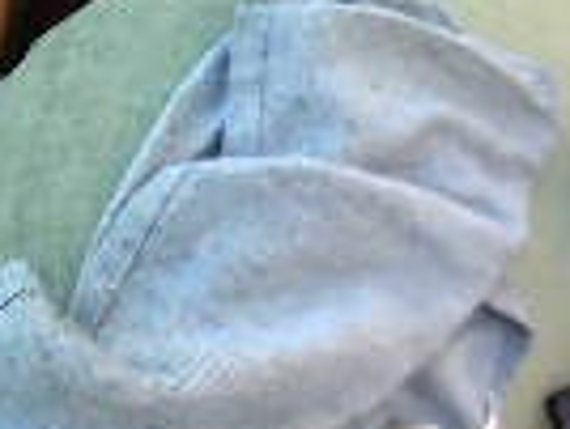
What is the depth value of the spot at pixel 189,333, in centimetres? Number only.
11.1
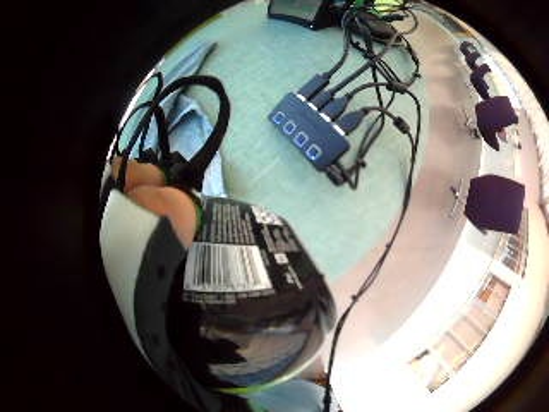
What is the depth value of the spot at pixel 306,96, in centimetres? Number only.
10.3
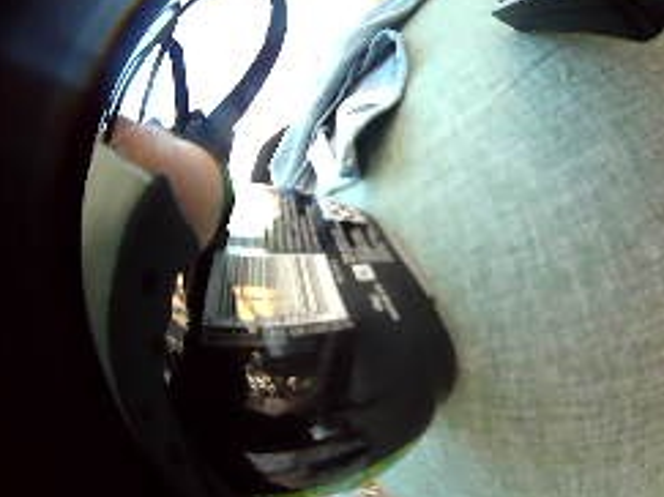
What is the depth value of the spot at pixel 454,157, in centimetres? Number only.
6.8
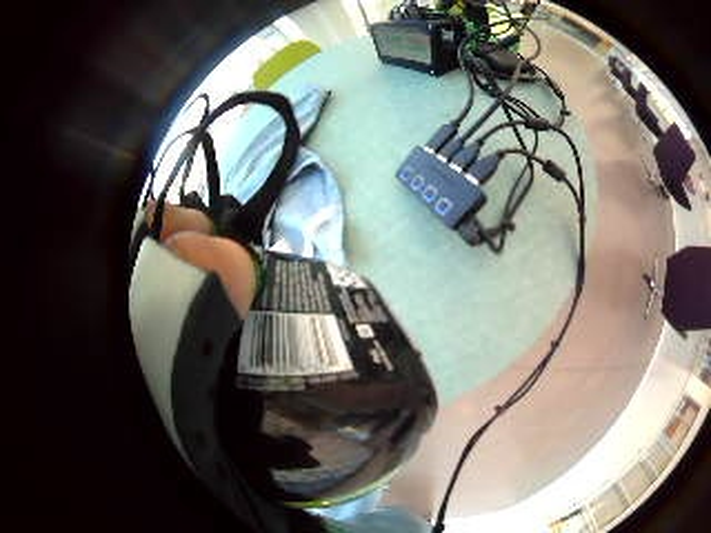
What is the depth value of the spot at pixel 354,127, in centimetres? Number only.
17.1
